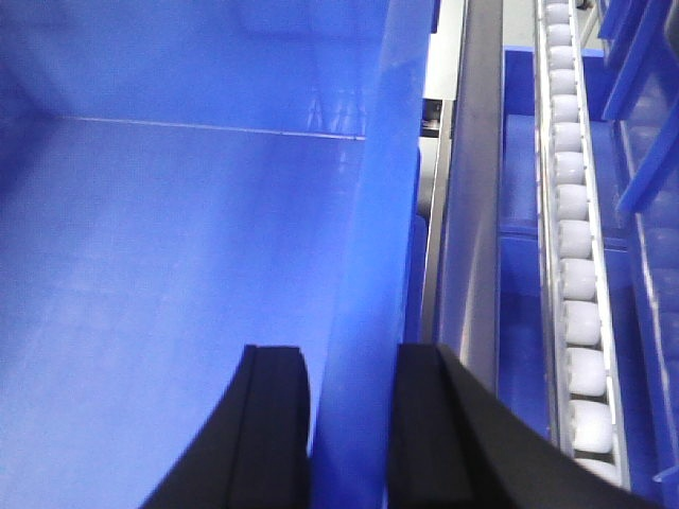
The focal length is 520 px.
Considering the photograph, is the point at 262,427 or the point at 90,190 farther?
the point at 90,190

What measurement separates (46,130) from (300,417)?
37.7cm

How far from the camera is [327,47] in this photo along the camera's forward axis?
303mm

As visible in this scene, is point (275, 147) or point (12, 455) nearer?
point (12, 455)

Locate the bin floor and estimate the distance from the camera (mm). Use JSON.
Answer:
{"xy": [159, 266], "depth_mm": 313}

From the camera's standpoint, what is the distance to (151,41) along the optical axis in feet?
0.99

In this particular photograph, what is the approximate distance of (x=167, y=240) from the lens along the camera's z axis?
32.4cm

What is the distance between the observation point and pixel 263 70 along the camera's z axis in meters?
0.29

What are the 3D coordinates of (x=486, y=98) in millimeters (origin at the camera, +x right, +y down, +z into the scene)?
(120, -113, 429)

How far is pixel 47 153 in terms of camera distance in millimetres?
373

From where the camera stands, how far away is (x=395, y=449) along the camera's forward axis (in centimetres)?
9.1

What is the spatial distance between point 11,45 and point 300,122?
0.616 ft

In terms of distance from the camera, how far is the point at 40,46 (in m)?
0.33

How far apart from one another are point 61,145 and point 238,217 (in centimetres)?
15.3

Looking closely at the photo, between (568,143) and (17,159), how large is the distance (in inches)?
17.35

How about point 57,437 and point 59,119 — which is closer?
point 57,437

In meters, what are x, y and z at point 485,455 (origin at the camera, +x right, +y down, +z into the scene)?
(0.021, 0.031, 0.074)

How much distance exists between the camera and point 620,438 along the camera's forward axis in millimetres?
317

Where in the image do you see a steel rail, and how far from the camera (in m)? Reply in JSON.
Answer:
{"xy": [473, 211], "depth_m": 0.370}
